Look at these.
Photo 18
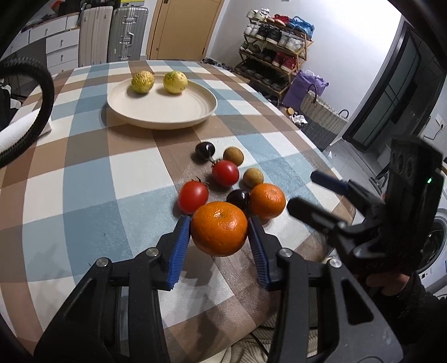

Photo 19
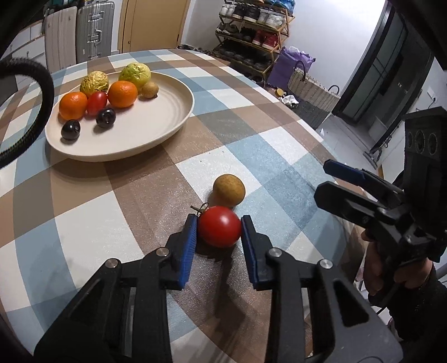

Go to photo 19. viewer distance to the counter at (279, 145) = 23.4cm.
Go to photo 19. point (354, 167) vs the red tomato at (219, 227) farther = Point (354, 167).
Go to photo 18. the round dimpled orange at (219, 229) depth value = 10.6cm.
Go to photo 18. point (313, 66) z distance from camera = 120.1cm.
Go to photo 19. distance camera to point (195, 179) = 16.0cm.
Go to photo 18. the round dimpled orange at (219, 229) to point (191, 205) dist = 5.6cm.
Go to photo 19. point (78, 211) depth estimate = 10.7cm.
